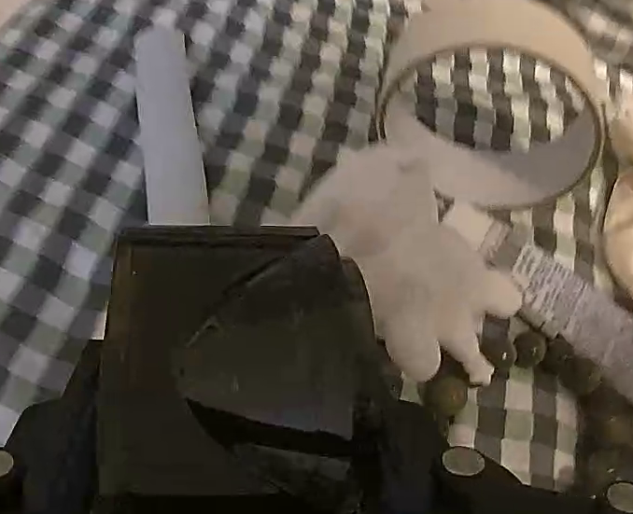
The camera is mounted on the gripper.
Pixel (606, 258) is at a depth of 21.4cm.
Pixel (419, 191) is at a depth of 17.7cm.
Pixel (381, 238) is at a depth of 16.7cm.
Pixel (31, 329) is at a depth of 15.1cm.
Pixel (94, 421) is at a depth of 9.0cm.
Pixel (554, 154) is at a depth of 22.2cm.
